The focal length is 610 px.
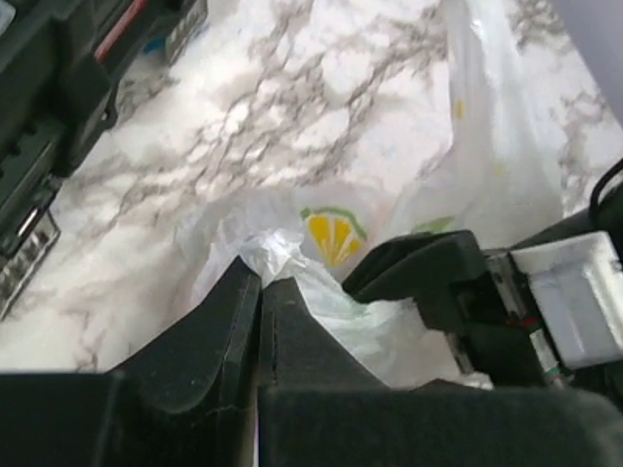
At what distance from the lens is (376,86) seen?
1.920 ft

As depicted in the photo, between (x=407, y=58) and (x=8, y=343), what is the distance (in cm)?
45.2

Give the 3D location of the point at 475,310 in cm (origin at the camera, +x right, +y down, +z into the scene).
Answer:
(7.9, 3.7, 30.0)

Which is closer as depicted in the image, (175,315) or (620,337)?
(620,337)

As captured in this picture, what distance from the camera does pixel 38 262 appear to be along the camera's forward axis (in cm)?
37.9

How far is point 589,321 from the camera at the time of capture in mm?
238

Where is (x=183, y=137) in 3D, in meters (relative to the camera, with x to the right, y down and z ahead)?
(-0.099, -0.074, 0.462)

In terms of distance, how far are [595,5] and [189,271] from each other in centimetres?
65.3

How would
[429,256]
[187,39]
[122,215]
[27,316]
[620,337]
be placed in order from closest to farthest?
[620,337]
[429,256]
[27,316]
[122,215]
[187,39]

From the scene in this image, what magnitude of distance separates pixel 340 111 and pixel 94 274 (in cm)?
26.7

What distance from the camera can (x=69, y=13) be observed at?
0.219 meters

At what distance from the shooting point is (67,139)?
28.2cm

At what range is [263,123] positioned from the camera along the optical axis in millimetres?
505

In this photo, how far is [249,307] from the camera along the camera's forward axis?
0.354 feet

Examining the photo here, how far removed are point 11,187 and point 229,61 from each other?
285mm

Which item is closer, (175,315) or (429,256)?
(429,256)

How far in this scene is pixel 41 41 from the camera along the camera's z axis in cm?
21.7

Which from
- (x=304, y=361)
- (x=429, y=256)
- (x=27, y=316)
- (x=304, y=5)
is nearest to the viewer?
(x=304, y=361)

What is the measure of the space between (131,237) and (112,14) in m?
0.177

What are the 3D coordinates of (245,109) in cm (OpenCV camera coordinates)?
(-5.5, -10.3, 49.9)

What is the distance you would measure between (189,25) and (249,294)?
0.408 metres

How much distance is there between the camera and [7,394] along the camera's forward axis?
0.109 feet

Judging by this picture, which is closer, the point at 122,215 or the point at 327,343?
the point at 327,343
